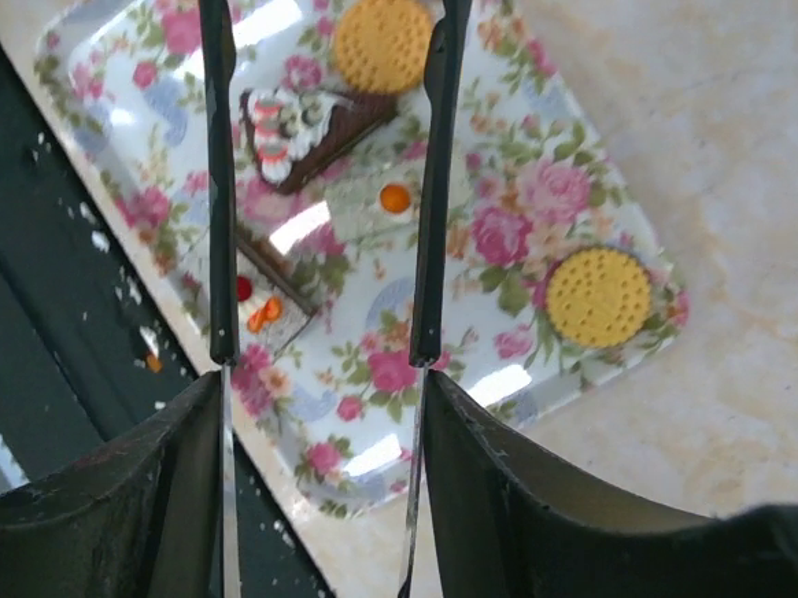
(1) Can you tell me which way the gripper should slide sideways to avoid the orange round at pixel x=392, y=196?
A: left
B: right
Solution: A: left
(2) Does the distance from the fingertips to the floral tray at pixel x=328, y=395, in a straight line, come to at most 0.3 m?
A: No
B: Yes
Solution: B: Yes
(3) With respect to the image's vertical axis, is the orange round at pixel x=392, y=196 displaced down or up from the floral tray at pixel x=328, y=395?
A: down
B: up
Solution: B: up
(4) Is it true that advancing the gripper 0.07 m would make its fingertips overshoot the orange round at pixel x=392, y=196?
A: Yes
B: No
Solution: B: No
